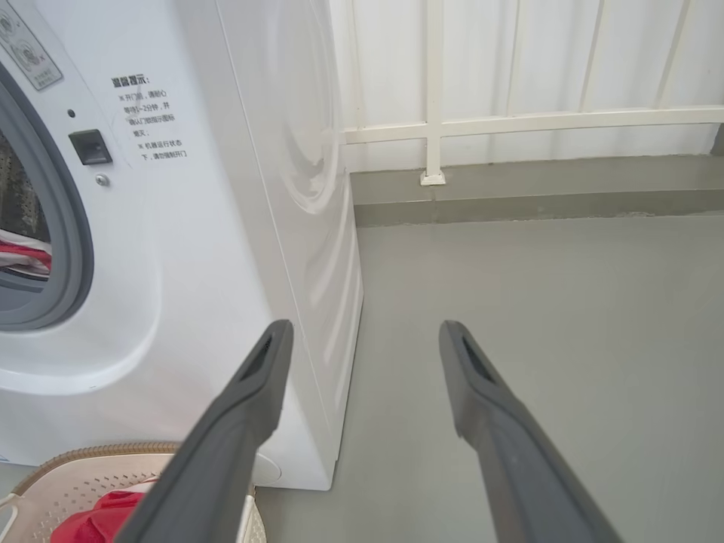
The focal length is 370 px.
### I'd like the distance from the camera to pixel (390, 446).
54.9 cm

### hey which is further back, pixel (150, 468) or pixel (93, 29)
pixel (150, 468)

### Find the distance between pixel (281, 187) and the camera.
32.0 cm

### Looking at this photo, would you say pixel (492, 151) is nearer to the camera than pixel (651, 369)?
no

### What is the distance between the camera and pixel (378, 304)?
81.7 cm

